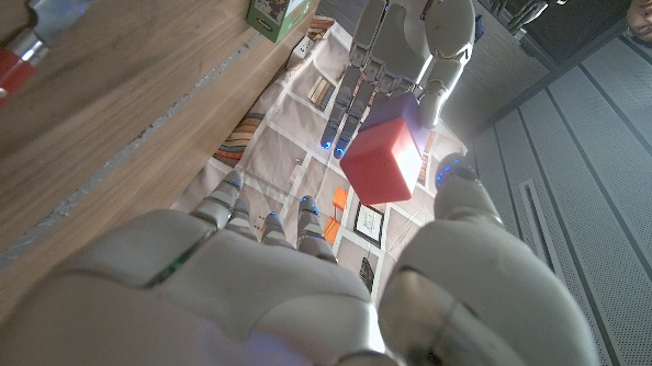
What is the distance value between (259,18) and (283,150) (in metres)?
0.34

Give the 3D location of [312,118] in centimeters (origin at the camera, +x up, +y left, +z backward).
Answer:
(18.9, 4.4, -78.6)

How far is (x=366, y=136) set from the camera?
18.4cm

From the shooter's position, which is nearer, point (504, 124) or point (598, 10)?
point (598, 10)

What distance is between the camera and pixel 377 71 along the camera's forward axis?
0.28m

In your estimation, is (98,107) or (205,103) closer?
(98,107)

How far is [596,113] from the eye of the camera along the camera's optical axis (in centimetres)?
138.8

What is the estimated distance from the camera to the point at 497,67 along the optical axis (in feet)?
5.77

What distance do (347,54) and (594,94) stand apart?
152.3 centimetres

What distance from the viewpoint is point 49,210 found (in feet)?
0.69

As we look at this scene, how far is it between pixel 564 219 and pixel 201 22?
172.7 cm

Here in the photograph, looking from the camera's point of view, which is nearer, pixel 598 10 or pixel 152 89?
pixel 152 89

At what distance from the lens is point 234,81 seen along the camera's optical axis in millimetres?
475

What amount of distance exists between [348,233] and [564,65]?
1980 mm

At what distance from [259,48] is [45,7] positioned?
419 mm

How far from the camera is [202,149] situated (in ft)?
1.65

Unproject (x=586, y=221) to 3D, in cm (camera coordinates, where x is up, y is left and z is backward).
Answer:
(-17.3, -124.7, -119.1)

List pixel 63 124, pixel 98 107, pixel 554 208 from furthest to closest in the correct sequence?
pixel 554 208 → pixel 98 107 → pixel 63 124

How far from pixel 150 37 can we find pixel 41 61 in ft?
0.29

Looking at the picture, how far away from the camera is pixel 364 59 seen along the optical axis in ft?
0.91

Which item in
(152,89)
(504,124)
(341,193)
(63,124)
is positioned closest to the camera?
(63,124)

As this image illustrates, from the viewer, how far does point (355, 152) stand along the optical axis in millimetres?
171

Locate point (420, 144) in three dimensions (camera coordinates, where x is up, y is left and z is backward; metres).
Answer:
(0.027, -0.072, -0.189)
